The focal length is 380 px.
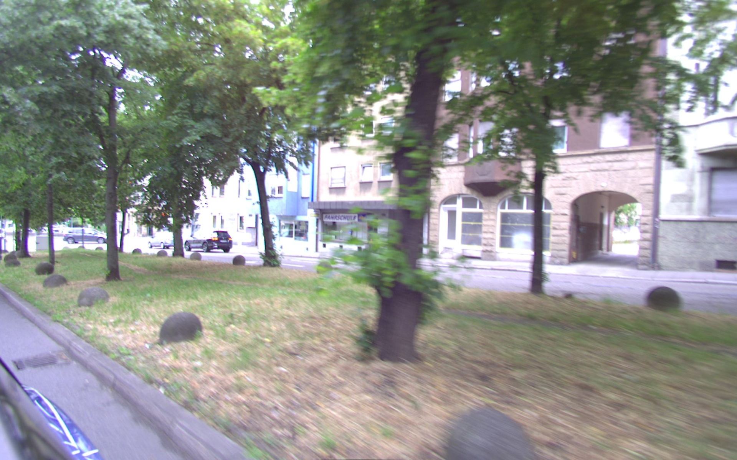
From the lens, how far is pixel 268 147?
12.0 meters

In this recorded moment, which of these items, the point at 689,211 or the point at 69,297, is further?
the point at 689,211

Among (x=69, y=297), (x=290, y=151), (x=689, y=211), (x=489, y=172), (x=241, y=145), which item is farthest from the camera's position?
(x=489, y=172)

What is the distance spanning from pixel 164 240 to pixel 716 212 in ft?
113

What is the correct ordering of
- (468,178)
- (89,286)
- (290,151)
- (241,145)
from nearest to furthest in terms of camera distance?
(89,286)
(241,145)
(290,151)
(468,178)

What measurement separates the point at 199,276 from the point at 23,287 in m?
3.60

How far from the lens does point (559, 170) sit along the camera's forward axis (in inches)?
250

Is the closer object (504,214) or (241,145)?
(241,145)

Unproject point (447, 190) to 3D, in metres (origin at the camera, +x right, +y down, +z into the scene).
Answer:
(4.40, -1.95, 19.92)

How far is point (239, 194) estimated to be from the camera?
36.9 m

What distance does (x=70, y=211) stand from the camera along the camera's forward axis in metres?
22.7

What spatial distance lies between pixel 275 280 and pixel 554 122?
6563 mm

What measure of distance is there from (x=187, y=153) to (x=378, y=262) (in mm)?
10687

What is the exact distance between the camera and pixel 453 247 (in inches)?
801

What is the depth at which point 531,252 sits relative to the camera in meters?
17.3

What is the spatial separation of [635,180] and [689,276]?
3.97 meters

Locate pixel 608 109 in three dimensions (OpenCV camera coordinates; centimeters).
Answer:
(308, -146, 480)

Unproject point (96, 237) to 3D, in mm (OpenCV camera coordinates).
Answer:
(-29263, 911, 42072)

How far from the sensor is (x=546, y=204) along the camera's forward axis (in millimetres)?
20825

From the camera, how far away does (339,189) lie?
2533cm

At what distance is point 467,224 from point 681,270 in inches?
338

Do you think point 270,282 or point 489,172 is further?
point 489,172

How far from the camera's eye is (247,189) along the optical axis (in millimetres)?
32698
